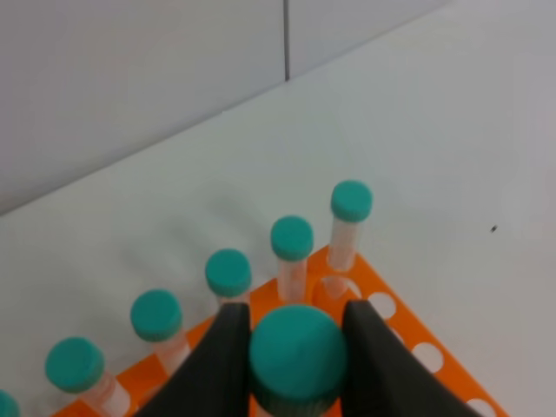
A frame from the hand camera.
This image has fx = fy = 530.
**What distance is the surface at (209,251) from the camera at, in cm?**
40.0

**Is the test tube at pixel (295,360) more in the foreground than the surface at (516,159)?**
Yes.

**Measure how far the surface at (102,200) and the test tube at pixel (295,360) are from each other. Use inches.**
14.4

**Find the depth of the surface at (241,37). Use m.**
0.459

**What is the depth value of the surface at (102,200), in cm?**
43.5

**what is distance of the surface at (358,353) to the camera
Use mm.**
102

